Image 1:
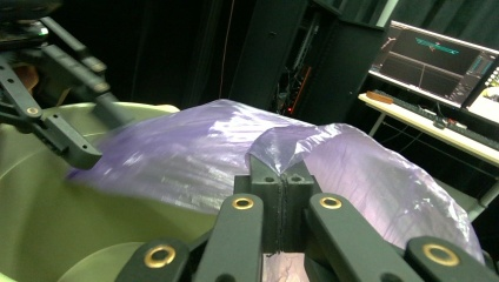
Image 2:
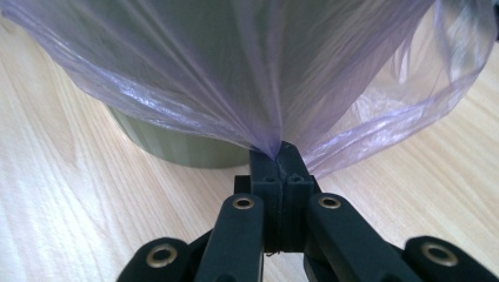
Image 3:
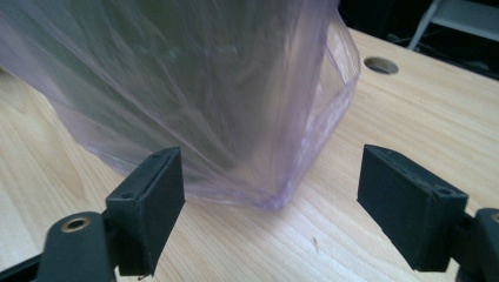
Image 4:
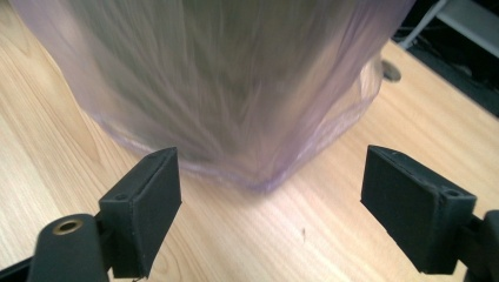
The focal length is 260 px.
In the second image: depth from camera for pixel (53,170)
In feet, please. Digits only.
0.5
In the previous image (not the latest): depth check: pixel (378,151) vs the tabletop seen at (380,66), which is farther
tabletop seen at (380,66)
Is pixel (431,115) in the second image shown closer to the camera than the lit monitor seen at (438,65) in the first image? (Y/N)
Y.
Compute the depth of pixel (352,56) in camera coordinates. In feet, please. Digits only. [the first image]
5.6
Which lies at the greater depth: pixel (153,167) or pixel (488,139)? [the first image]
pixel (488,139)
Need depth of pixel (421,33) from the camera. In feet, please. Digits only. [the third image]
5.2
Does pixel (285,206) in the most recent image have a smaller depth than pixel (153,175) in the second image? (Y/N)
N.
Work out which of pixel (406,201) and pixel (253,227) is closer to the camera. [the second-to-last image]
pixel (406,201)
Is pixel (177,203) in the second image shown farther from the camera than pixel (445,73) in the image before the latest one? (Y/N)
N.
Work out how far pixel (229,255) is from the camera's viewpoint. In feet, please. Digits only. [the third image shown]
0.6
